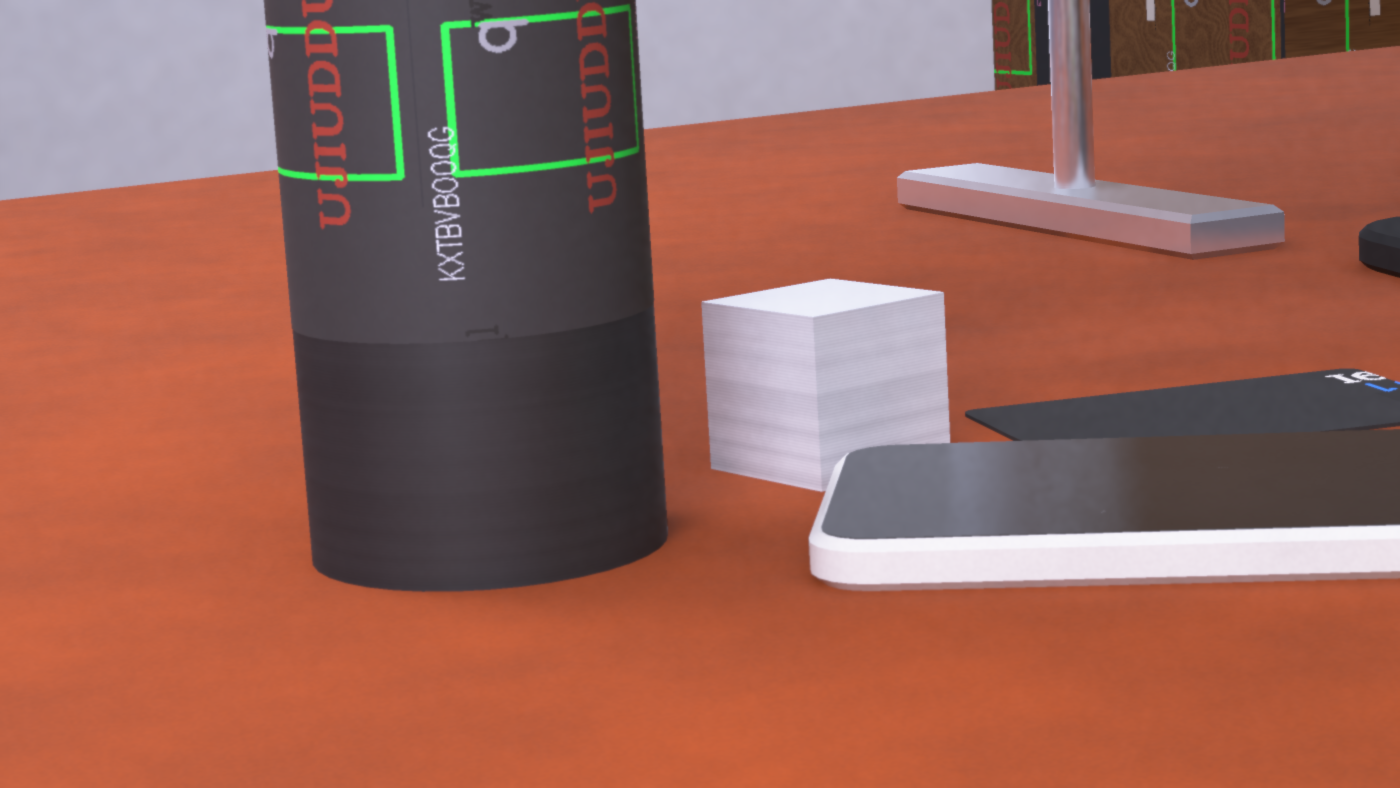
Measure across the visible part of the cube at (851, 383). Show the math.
Real size ≈ 4.4 cm
Edges: (707, 392), (946, 378)
Size in pixels = sqrt((946 - 707)^2 + (392 - 378)^2) = 239 px
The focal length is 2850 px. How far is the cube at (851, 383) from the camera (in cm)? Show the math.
Distance = focal length * real size / size in pixels = 2850 * 4.4 / 239 = 52.5 cm
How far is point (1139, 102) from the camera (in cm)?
120.0
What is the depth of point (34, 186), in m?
3.335
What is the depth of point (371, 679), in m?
0.405
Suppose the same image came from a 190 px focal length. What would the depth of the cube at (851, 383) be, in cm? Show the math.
Distance = focal length * real size / size in pixels = 190 * 4.4 / 239 = 3.5 cm
